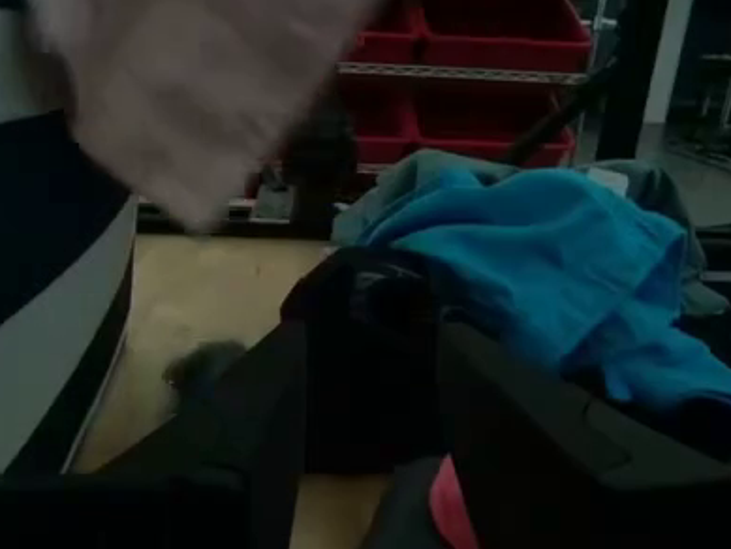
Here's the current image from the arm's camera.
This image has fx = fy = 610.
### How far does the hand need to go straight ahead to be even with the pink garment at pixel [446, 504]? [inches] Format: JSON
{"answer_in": 4.7}

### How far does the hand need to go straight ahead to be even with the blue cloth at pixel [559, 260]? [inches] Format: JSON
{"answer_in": 9.8}

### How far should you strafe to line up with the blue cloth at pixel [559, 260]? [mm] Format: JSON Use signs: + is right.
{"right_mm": 132}

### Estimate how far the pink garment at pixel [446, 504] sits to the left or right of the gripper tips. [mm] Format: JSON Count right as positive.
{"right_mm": 44}

